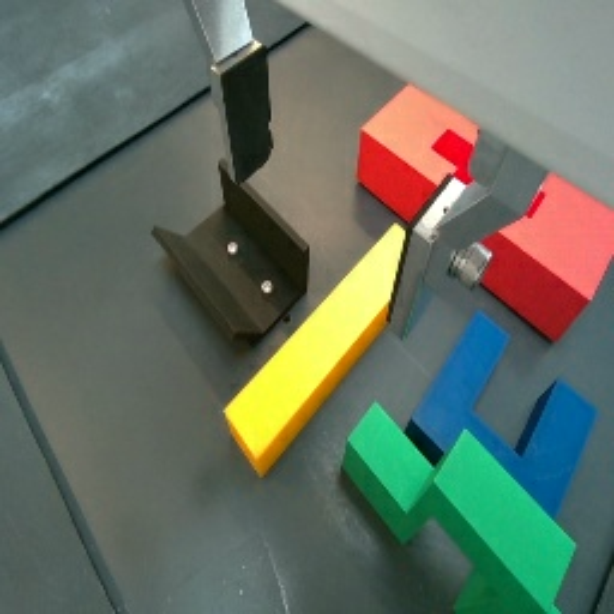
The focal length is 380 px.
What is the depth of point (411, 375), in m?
0.32
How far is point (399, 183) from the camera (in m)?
0.37
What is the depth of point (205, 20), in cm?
13.4
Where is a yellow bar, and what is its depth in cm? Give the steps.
Position in the image: (279, 399)
Edge pixels: (301, 327), (349, 366)
Size in pixels = √((349 - 301)² + (366 - 327)²) = 62 px
Actual size ≈ 4.7 cm
Depth = focal length · actual size / size in pixels = 380 · 4.7 / 62 = 28.8 cm
